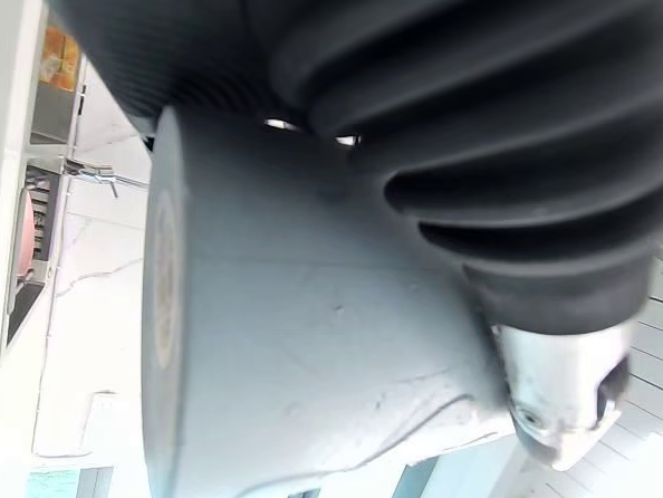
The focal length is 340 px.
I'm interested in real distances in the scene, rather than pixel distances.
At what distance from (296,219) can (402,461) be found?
0.06 metres

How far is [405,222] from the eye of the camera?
0.233 ft

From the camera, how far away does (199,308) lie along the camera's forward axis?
0.06m

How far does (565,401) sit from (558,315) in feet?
0.08

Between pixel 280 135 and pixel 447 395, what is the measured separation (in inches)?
2.64

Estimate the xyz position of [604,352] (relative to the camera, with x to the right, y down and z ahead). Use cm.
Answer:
(5.4, 2.1, 6.6)

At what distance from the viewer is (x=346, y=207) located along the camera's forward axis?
0.222 ft

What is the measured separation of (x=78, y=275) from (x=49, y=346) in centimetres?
25.0

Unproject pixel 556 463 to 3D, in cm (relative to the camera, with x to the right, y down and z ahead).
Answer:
(5.7, 5.5, 8.3)

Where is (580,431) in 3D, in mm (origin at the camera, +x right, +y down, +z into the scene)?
(58, 43, 76)

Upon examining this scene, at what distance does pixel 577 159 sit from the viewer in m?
0.05

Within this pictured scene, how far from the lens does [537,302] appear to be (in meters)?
0.06

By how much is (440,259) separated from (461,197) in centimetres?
2.0

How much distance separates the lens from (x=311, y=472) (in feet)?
0.21

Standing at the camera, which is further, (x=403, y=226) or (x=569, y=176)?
(x=403, y=226)

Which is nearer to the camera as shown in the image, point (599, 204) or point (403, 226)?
point (599, 204)

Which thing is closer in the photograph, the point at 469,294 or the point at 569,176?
the point at 569,176

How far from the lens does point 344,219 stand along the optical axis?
6.7 cm

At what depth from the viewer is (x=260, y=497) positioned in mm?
60

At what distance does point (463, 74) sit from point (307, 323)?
0.151 ft

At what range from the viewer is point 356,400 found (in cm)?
6.5
